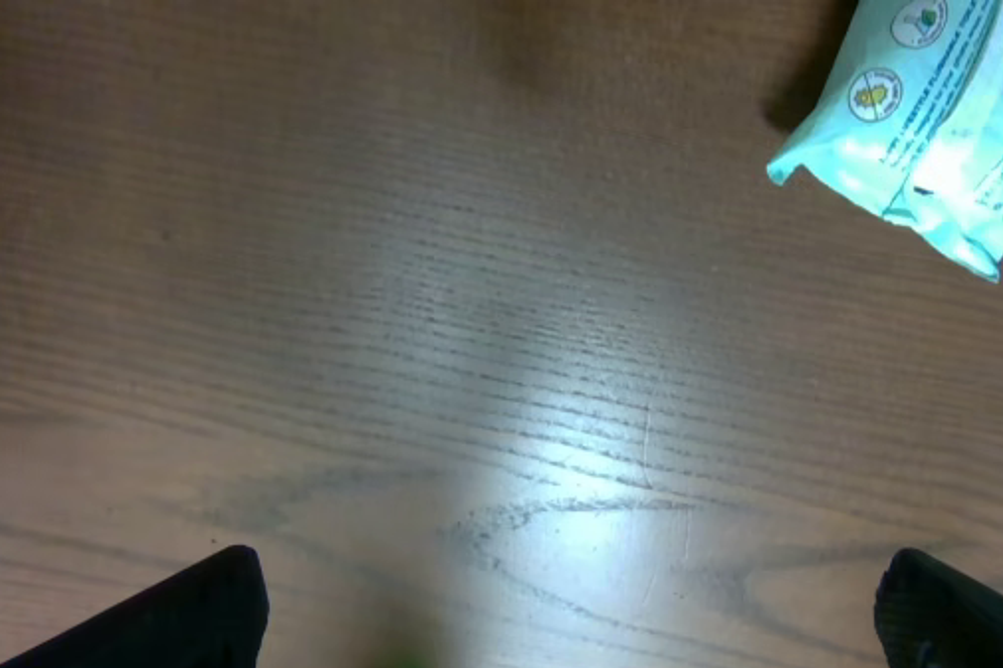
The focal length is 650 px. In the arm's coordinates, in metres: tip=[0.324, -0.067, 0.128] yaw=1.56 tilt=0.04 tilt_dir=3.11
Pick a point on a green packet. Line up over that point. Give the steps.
Green packet: pixel (972, 82)
Spot straight below the gripper: (562, 292)
Offset right in the picture ≈ 0.103 m
Offset up in the picture ≈ 0.070 m
Picture right, in the arm's axes = (cos(yaw), sin(yaw)) = (cos(1.56), sin(1.56)) = (0.011, 1.000)
Picture up, in the arm's axes = (-sin(yaw), cos(yaw)) = (-1.000, 0.011)
Move = offset right × picture right + offset up × picture up = 0.103 × (0.011, 1.000) + 0.070 × (-1.000, 0.011) = (-0.069, 0.104) m
Target = tip + move = (0.324, -0.067) + (-0.069, 0.104) = (0.255, 0.037) m
Length of the move = √((-0.069)² + 0.104²) = 0.125 m
Lined up already (within 0.02 m)? 0.125 ≥ 0.02, so no
